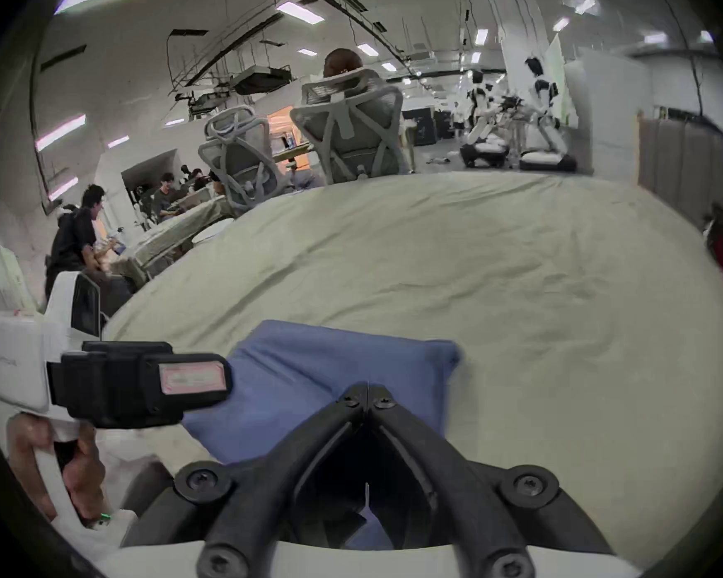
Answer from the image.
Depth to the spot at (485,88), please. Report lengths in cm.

216.8

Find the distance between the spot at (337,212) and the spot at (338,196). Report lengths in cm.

21.0

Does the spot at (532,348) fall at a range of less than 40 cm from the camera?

yes

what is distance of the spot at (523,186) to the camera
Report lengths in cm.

58.0

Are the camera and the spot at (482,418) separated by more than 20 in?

no

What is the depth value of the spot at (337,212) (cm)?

69.1

